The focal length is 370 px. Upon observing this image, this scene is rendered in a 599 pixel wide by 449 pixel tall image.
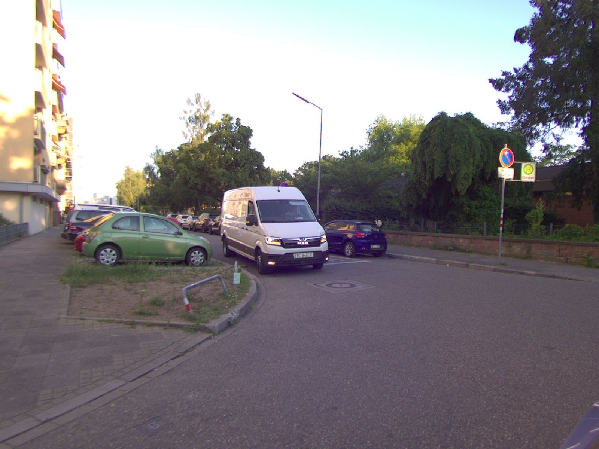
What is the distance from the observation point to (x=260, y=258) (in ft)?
34.6

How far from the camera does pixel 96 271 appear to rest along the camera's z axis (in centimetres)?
853

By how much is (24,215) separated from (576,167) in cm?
2974

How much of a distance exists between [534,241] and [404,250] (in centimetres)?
477

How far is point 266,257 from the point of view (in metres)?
10.1

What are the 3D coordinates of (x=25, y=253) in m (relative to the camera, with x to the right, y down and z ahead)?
(-8.73, 0.89, 12.07)

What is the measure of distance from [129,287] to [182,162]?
38.0 metres

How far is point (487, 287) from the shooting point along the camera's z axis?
794cm

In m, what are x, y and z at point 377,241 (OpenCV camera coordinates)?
(3.02, 0.62, 14.32)

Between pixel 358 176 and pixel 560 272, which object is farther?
pixel 358 176

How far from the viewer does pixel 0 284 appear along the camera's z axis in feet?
23.2

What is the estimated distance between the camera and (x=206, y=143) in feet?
144

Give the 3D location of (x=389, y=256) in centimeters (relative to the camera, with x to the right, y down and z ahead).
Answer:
(370, 124, 1516)

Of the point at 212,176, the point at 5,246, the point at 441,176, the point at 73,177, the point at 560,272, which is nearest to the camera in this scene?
the point at 560,272

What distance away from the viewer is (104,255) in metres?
10.2

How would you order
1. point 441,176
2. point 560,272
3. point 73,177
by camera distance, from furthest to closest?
point 73,177 > point 441,176 > point 560,272

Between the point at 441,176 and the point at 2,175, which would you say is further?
the point at 2,175

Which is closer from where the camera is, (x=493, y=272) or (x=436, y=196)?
(x=493, y=272)

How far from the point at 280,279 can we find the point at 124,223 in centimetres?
478

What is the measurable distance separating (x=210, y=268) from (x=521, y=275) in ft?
28.3

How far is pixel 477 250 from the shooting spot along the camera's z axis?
48.8 ft

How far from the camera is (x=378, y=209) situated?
26.1 meters

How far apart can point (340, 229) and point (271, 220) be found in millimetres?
5005
